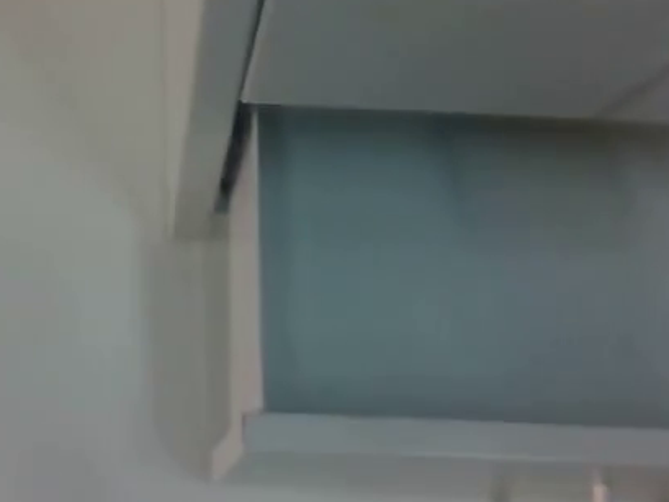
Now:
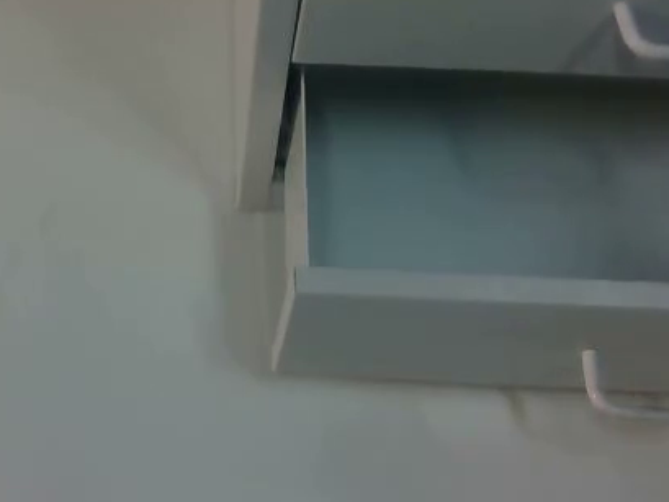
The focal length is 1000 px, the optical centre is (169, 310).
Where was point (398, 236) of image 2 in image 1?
[370, 293]
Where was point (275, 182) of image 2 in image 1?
[219, 211]
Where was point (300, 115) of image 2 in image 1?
[251, 160]
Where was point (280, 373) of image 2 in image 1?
[220, 472]
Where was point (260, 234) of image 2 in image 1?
[200, 271]
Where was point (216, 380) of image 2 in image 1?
[142, 479]
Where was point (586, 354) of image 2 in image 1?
[599, 489]
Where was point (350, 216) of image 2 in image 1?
[312, 265]
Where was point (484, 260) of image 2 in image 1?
[475, 326]
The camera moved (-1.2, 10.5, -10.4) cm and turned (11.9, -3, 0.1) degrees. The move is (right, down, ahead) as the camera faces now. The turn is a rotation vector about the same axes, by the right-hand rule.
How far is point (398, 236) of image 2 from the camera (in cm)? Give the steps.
In image 1: (370, 293)
Lens distortion: small
Corrected for the turn = (370, 293) rotated by (-11.9, 3, -0.1) degrees = (430, 504)
Shift in y = 504 − 236 = 268 px
Pixels from centre = 504 − 310 = 194 px
Depth = (focal length × move down − pixels from centre × move ahead) ÷ shift = (1000 × 10.5 − 194 × (-10.4)) ÷ 268 = (10500 − (-2017.6)) ÷ 268 = 12517.6 ÷ 268 = 46.7 cm
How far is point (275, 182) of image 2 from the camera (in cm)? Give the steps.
In image 1: (219, 211)
Lens distortion: small
Corrected for the turn = (219, 211) rotated by (-11.9, 3, -0.1) degrees = (272, 419)
Shift in y = 419 − 182 = 237 px
Pixels from centre = 419 − 310 = 109 px
Depth = (focal length × move down − pixels from centre × move ahead) ÷ shift = (1000 × 10.5 − 109 × (-10.4)) ÷ 237 = (10500 − (-1133.6)) ÷ 237 = 11633.6 ÷ 237 = 49.1 cm
